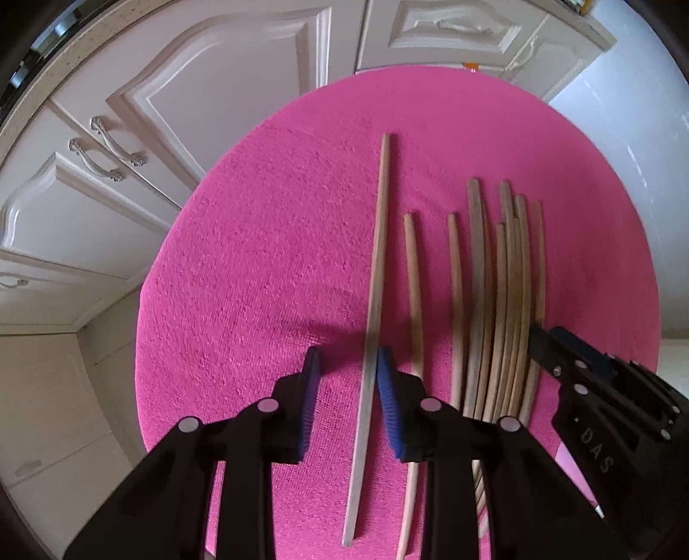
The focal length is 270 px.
Estimate the distance between the camera and the point at column 442, row 221. Report lengths in m.
Answer: The point at column 442, row 221 lies at roughly 0.132 m from the camera.
At what distance from the camera does the point at column 486, row 98 appear in m?
Answer: The distance between the lens and the point at column 486, row 98 is 0.146 m.
How far off is the point at column 437, row 106 from whoever took this picture in m?
Answer: The camera depth at the point at column 437, row 106 is 0.140 m.
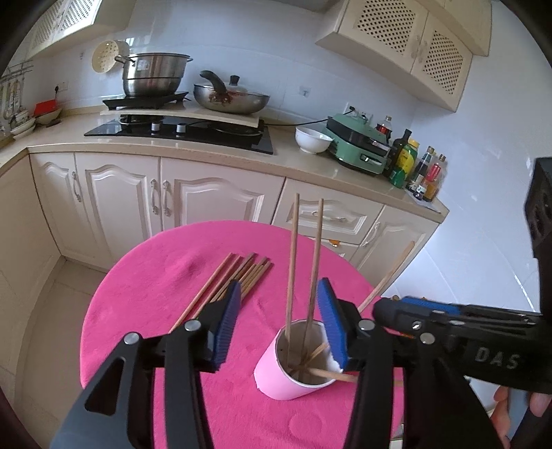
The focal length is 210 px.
Estimate the distance between the camera and the point at column 308, row 287. Report lengths in m.
Answer: The point at column 308, row 287 lies at roughly 0.394 m from the camera.
At what distance from the camera does the point at column 171, row 95 appear in m?
Answer: The distance between the lens and the point at column 171, row 95 is 0.668 m.
How far off is the point at column 350, row 226 from whoever took this picture in m?
Answer: The camera depth at the point at column 350, row 226 is 0.796 m.
